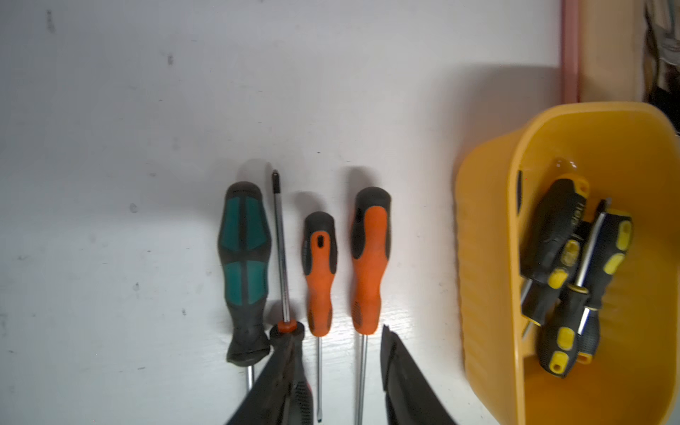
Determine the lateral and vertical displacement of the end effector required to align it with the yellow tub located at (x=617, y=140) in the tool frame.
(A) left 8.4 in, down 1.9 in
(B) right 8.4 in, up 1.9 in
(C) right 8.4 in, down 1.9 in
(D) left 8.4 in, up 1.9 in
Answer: (B)
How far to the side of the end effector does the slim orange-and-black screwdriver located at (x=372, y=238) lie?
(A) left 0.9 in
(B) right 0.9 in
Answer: (B)
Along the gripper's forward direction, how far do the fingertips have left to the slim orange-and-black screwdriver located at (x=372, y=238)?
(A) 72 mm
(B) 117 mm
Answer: (A)
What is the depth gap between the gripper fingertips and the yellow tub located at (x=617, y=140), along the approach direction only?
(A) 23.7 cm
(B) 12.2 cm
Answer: (B)
